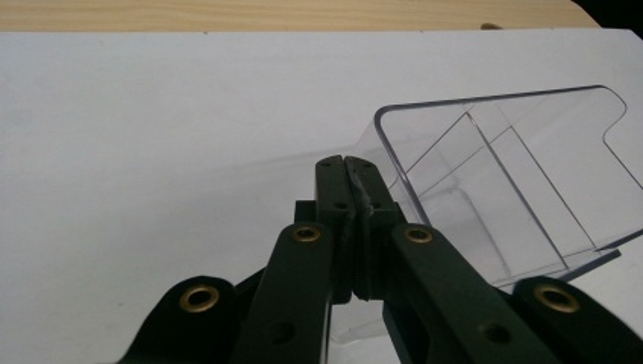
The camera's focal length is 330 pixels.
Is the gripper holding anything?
Nothing clearly visible
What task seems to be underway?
The gripper seems to be near a clear plastic container, perhaps about to handle it.
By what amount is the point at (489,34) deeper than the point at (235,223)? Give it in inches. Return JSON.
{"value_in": 6.9}
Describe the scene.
A black gripper with brass-colored rings at its joints reaches over a white surface, with its jaws close together. A clear plastic container lies to the right, and a strip of light wood shows along the top.
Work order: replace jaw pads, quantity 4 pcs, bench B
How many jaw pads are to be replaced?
4 pcs
